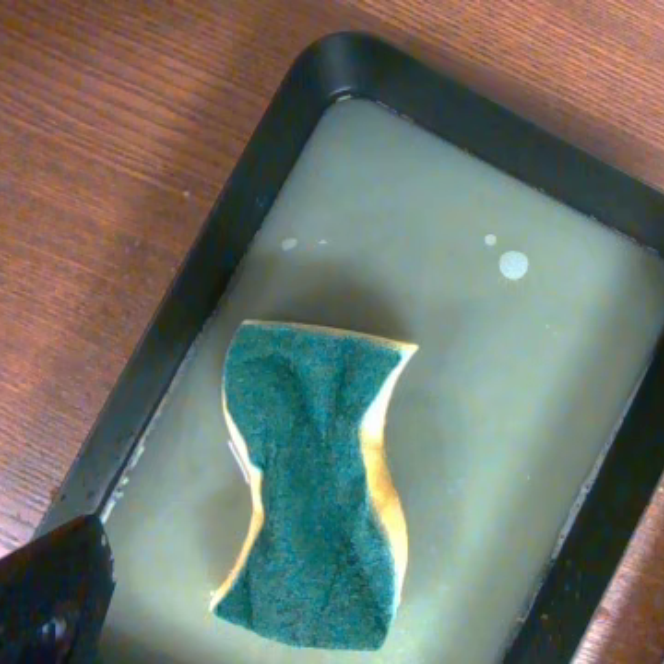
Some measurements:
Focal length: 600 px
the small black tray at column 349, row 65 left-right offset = left by 0.024 m
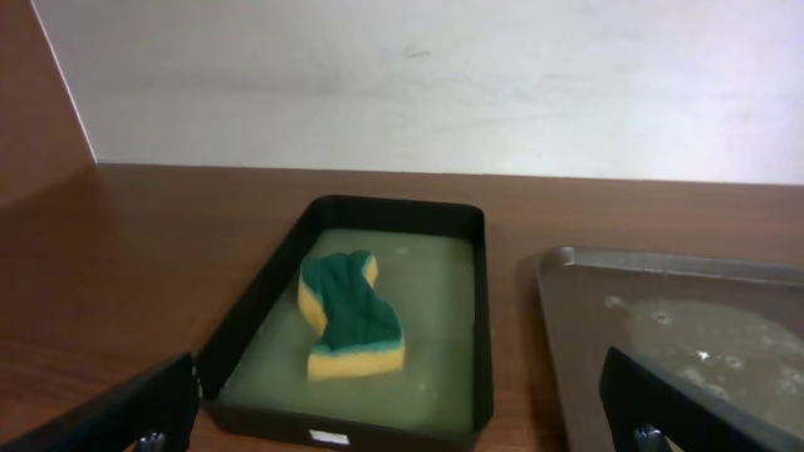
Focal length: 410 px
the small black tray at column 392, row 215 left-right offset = left by 0.012 m
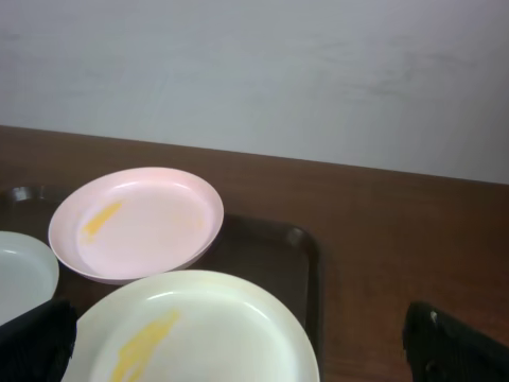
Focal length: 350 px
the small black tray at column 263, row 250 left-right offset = right by 0.028 m
